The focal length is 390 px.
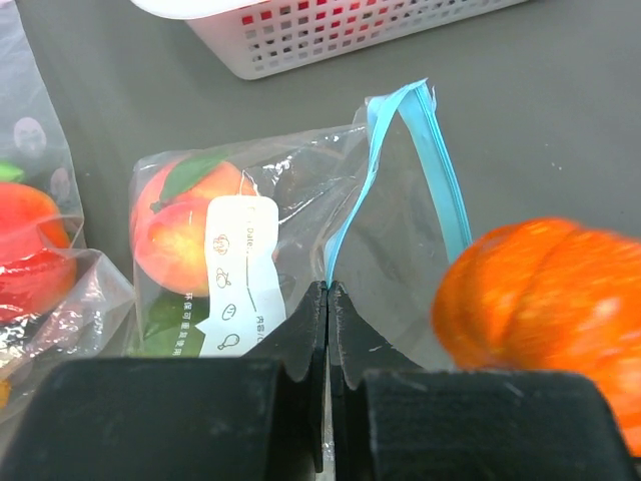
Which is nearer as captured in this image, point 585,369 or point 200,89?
point 585,369

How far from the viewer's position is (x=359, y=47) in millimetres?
284

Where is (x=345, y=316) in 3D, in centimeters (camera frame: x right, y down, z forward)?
(0.5, 2.1, 10.9)

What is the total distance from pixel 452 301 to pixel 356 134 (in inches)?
6.55

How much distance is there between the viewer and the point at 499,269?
0.12 meters

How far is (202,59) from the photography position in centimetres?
29.6

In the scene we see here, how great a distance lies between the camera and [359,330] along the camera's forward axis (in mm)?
99

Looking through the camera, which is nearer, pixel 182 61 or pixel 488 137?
pixel 488 137

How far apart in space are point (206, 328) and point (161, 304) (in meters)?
0.04

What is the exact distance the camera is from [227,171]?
0.20 meters

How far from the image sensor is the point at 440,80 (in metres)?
0.28

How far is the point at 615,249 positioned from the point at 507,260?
2.8cm

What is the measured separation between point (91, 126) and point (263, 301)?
21.6 centimetres

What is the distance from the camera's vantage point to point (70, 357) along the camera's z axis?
21.2cm

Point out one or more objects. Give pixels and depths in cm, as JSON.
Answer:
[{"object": "pumpkin", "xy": [552, 300], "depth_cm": 10.3}, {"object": "zip-top bag", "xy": [397, 230], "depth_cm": 25.7}]

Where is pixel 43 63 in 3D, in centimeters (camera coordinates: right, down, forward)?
(-21.7, -13.7, 29.8)

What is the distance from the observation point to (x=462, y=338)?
127 mm

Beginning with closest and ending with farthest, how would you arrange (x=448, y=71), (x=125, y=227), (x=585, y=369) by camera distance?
(x=585, y=369) < (x=125, y=227) < (x=448, y=71)
